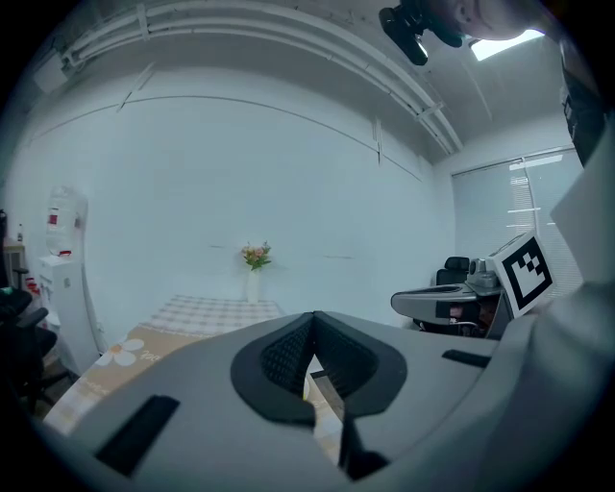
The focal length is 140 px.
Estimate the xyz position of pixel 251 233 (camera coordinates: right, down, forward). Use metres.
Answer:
(-0.361, -0.052, 0.828)

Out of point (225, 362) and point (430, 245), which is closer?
point (225, 362)

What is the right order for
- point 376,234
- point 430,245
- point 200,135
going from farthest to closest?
point 430,245 → point 376,234 → point 200,135

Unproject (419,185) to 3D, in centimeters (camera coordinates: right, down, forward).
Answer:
(140.0, -72.8, 157.0)

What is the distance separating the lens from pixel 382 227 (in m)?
1.246

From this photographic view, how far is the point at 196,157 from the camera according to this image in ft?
2.259

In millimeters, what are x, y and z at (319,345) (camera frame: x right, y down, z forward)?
(6, 78, 96)

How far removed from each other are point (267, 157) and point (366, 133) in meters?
1.075

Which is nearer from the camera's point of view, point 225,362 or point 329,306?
point 225,362

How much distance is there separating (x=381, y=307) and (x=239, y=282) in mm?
1253

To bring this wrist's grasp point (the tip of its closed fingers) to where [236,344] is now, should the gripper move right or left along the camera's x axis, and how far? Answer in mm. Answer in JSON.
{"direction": "left", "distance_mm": 46}

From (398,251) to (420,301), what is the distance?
56.15 inches

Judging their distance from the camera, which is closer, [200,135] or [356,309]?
[200,135]

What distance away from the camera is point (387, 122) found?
1.411m

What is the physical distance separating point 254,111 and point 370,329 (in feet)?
4.364

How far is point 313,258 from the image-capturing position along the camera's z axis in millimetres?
978

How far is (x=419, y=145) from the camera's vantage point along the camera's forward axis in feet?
5.569

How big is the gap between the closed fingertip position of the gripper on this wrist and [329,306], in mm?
1009

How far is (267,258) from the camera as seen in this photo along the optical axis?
2.802 feet

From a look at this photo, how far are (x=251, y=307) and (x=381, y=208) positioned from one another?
1286 millimetres

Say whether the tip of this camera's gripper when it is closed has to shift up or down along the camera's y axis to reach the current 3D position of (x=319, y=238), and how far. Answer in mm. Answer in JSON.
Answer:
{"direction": "up", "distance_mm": 74}

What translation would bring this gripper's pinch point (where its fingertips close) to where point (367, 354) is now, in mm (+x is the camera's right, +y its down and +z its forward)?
(19, 1, -53)

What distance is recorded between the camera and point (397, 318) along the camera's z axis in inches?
53.61

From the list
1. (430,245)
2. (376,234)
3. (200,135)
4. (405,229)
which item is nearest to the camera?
(200,135)

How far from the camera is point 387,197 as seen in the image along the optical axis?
4.226 ft

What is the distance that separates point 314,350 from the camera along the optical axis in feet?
0.330

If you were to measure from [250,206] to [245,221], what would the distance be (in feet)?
0.322
